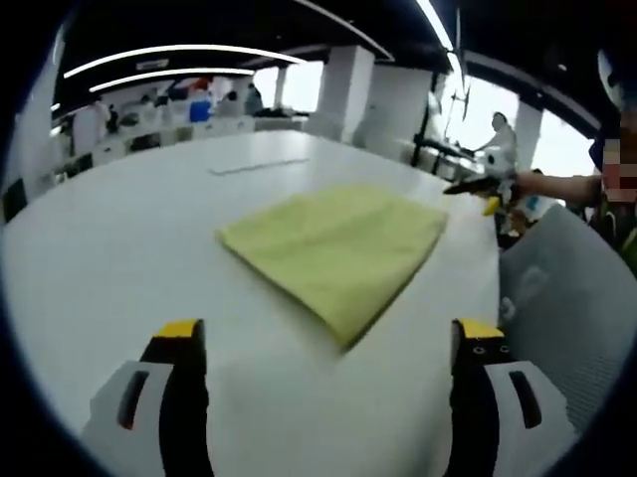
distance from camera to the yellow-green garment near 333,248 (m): 0.26
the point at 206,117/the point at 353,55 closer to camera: point at 206,117
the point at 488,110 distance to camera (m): 2.74
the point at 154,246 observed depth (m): 0.20
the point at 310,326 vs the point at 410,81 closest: point at 310,326
